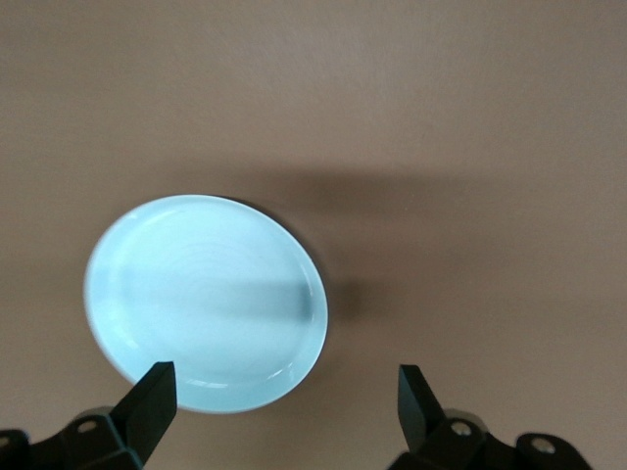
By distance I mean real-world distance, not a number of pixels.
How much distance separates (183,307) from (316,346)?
109 mm

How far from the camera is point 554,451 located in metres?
0.093

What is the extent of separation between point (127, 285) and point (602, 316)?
14.33 inches

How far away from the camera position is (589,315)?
0.931 ft

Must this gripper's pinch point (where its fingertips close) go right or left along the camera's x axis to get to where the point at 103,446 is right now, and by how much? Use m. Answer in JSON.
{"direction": "left", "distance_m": 0.045}

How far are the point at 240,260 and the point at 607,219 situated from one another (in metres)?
0.263

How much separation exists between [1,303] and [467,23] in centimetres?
40.6

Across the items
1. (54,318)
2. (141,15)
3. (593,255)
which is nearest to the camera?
(141,15)

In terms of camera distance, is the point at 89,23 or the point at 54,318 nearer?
the point at 89,23

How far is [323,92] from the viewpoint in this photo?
24.9 cm

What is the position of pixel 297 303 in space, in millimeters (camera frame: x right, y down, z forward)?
(-14, 50, 288)

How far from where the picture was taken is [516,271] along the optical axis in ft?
0.909

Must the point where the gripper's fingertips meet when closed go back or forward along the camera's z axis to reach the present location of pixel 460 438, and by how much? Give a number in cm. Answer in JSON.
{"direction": "back", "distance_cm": 6.3}

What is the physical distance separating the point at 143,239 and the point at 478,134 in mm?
249

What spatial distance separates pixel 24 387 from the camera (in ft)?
1.084

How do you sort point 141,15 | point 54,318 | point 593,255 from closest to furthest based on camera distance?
point 141,15, point 593,255, point 54,318

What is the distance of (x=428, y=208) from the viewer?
26.7 centimetres

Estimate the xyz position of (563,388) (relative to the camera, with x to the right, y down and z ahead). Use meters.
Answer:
(0.200, 0.122, 0.303)

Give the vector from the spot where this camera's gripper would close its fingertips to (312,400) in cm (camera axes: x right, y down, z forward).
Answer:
(0.7, 8.0, 15.6)

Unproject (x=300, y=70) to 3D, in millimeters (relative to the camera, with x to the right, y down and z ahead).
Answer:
(-10, -108, 246)

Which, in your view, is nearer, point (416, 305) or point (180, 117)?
point (180, 117)

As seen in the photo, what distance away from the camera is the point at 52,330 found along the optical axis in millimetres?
313

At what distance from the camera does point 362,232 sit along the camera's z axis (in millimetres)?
275

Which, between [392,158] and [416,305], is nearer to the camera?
[392,158]

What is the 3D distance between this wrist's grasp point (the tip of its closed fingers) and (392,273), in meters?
0.140

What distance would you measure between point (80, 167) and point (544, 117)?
32.2 cm

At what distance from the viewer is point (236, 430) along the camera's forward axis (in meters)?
0.333
